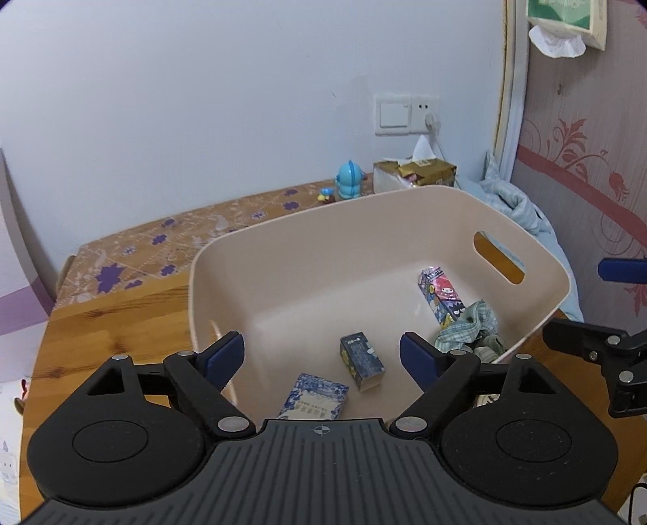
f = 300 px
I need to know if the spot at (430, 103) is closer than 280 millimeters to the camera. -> nope
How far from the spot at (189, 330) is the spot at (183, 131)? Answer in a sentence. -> A string stretched from the spot at (183, 131) to the spot at (189, 330) would measure 360 millimeters.
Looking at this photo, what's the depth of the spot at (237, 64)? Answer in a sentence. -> Along the camera's viewing axis, the spot at (237, 64) is 425 millimeters out.
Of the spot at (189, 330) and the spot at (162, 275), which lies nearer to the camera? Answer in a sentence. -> In the depth comparison of the spot at (189, 330) and the spot at (162, 275), the closer one is the spot at (189, 330).
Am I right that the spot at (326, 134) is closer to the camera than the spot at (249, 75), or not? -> nope
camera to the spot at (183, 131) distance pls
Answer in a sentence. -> In this image, the depth of the spot at (183, 131) is roughly 465 millimeters.
